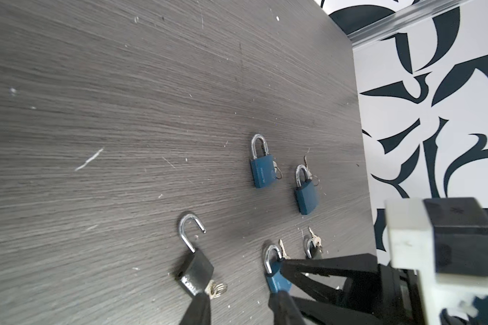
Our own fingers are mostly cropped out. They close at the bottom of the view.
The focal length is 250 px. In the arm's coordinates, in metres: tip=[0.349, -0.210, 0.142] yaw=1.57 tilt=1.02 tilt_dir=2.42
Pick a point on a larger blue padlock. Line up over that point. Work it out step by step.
Larger blue padlock: at (261, 164)
Spot straight below the gripper: (107, 270)
Error right in the image ≈ 0.163 m
Error up in the image ≈ 0.099 m
Image right, in the arm's axes = (cos(yaw), sin(yaw)) = (cos(1.57), sin(1.57)) = (0.001, 1.000)
Image up, in the arm's axes = (-sin(yaw), cos(yaw)) = (-1.000, 0.001)
Move = error right × image right + error up × image up = 0.163 × (0.001, 1.000) + 0.099 × (-1.000, 0.001) = (-0.099, 0.163) m
Goal = tip + move = (0.349, -0.210) + (-0.099, 0.163) = (0.250, -0.047) m
Distance to move = √((-0.099)² + 0.163²) = 0.191 m
Lined up before the move (within 0.02 m)? 0.191 ≥ 0.02, so no
